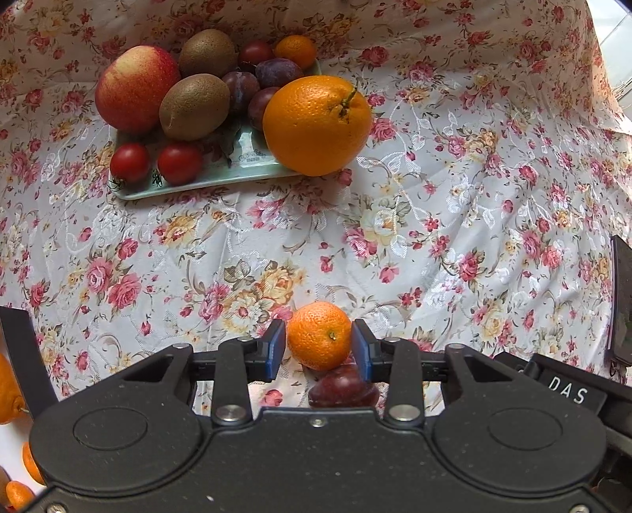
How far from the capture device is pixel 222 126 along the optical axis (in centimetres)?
20.7

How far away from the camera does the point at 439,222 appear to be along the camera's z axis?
208 millimetres

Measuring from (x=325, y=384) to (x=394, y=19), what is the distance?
301 millimetres

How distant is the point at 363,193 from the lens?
21.1cm

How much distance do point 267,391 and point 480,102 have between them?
33.4 cm

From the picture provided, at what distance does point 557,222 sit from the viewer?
226 millimetres

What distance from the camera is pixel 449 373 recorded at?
83mm

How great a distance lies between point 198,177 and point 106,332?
0.436 feet

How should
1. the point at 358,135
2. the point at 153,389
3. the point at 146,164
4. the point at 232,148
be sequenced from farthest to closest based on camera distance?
the point at 232,148, the point at 146,164, the point at 358,135, the point at 153,389

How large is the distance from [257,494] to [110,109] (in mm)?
234

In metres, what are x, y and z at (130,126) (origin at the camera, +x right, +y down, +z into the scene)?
(-0.142, -0.098, 0.172)

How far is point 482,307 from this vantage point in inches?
7.75

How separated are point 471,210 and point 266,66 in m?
0.203

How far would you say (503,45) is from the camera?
0.210m

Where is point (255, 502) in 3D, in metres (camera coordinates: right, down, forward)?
(-0.011, 0.041, 0.036)

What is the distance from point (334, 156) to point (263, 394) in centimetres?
15.2

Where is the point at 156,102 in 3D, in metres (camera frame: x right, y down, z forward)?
(-0.116, -0.111, 0.166)

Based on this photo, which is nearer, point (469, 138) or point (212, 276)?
point (212, 276)

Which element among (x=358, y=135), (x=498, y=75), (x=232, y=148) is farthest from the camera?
(x=498, y=75)

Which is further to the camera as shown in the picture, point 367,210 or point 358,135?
point 367,210

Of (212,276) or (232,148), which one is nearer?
(212,276)

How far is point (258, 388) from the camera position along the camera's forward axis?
17.1 cm

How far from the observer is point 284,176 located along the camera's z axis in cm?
21.1
